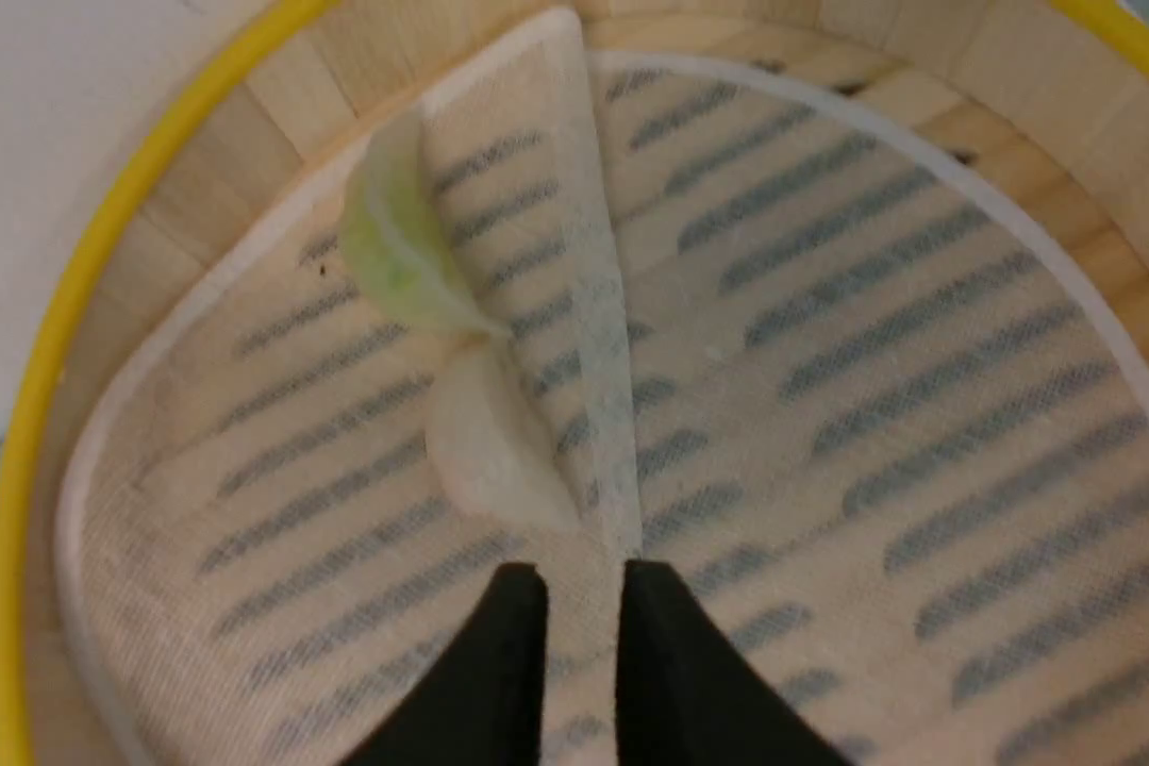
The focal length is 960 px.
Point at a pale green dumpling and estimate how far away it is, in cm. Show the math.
Location: (394, 240)
Edge pixels: (348, 268), (443, 229)
Apparent size = √((443 - 348)² + (268 - 229)²) = 103 px
Physical size ≈ 2.5 cm
Depth = focal length · physical size / apparent size = 960 · 2.5 / 103 = 23.3 cm
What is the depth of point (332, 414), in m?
0.23
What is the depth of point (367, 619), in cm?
21.5
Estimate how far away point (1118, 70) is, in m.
0.19
